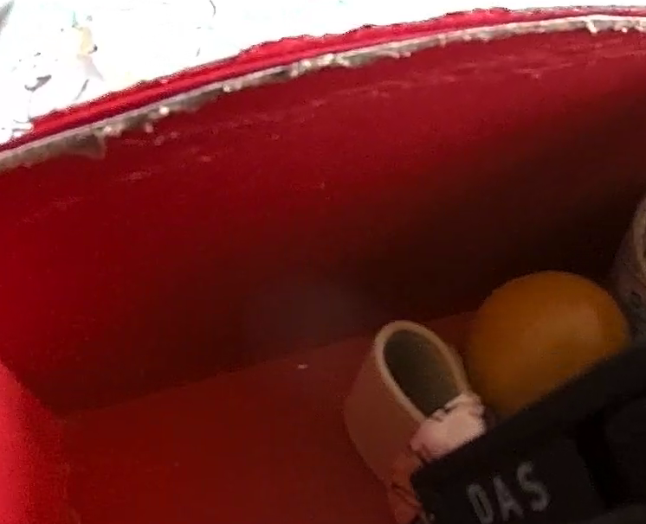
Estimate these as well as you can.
The 3D distance between the point at <158, 336> and the point at <345, 475> comes to 7.8cm.
Straight-line distance, the point at <504, 91> to the point at <417, 410>: 9.3cm.
The camera's distance to the point at <48, 464> comes out to 20.2cm.
Of the point at <345, 475> and the point at <552, 54>, the more distant from the viewpoint is the point at <345, 475>.
